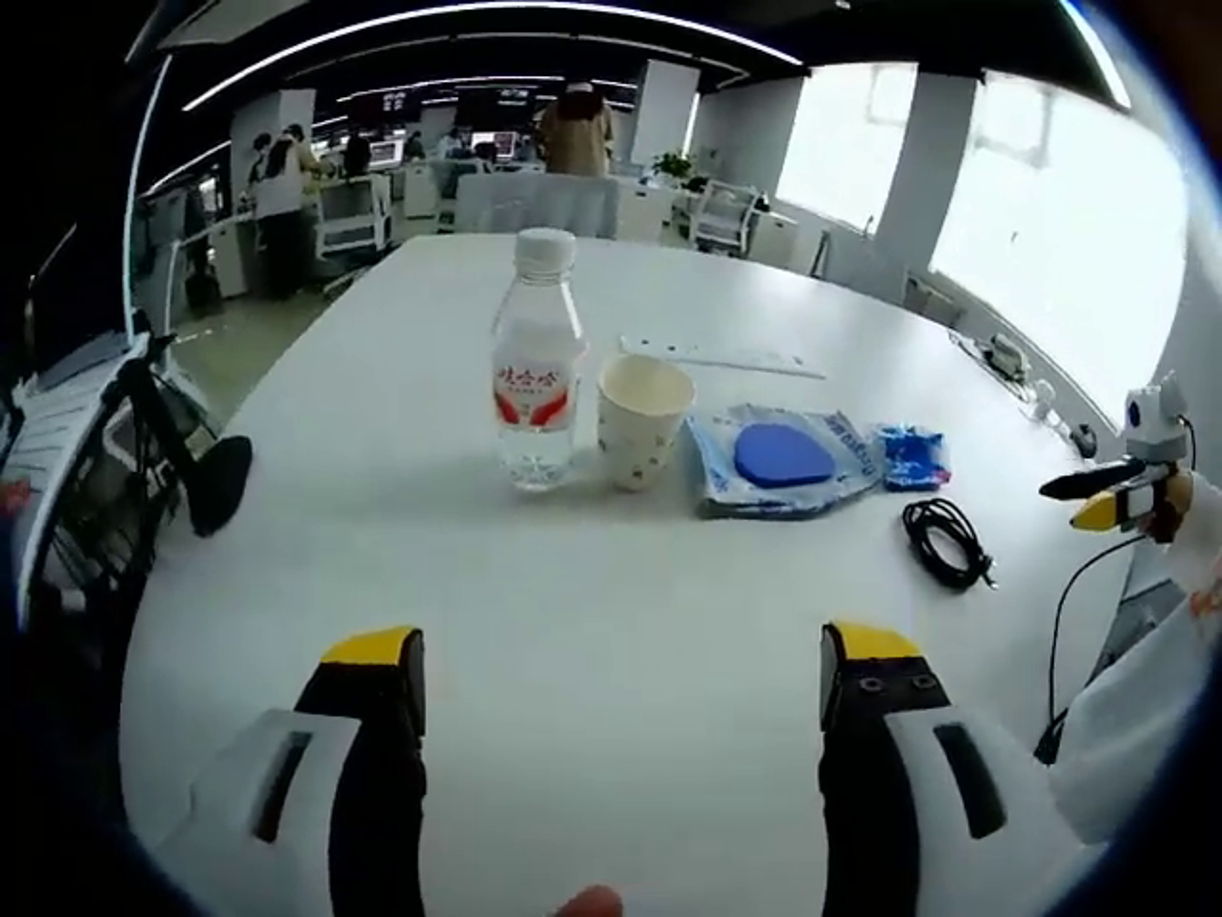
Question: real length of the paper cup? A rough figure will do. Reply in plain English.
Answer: Along its longest axis, the paper cup measures 10 centimeters.

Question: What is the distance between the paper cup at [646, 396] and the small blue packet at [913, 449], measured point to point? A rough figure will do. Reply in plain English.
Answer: Measured in 3D, the distance from the paper cup at [646, 396] to the small blue packet at [913, 449] is 34 centimeters.

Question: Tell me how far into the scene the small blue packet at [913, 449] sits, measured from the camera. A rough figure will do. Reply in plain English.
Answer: In camera coordinates, the small blue packet at [913, 449] has a depth of 38 centimeters.

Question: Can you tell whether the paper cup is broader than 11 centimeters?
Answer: nope

